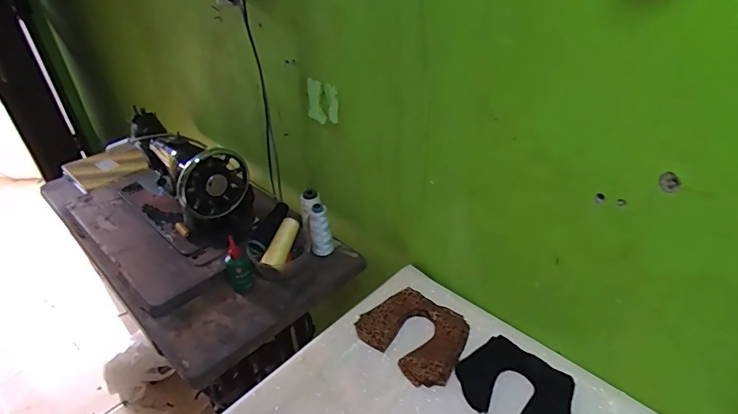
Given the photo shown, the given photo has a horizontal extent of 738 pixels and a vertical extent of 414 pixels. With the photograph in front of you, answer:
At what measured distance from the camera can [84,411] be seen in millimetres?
1389

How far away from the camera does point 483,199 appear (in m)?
0.683

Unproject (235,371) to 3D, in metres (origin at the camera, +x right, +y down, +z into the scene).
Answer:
(-0.337, 0.417, 1.118)

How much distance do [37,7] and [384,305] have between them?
1.994 m

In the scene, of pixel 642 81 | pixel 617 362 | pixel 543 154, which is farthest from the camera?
pixel 617 362

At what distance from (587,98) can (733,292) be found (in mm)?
260

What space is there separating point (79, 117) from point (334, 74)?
1.949 metres

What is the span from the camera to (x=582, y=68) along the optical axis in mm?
490

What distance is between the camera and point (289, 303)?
826 mm

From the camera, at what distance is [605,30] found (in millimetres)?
455

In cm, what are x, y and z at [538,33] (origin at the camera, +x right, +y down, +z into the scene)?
(19.5, -20.0, 50.9)

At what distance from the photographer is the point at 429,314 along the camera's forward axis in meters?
0.750

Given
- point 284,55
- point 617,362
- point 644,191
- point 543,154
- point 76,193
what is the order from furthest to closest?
point 76,193, point 284,55, point 617,362, point 543,154, point 644,191

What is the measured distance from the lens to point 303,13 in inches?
30.77

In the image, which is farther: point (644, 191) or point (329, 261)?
point (329, 261)

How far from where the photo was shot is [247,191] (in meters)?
0.891

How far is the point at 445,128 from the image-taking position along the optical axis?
66.3cm

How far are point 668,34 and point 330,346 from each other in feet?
1.968

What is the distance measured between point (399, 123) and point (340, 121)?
6.45 inches

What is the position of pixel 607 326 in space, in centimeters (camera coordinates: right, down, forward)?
(32.9, 16.5, 60.9)

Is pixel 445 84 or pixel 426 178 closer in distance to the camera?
pixel 445 84

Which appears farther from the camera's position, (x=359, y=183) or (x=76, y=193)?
(x=76, y=193)

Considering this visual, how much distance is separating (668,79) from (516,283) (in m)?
0.368
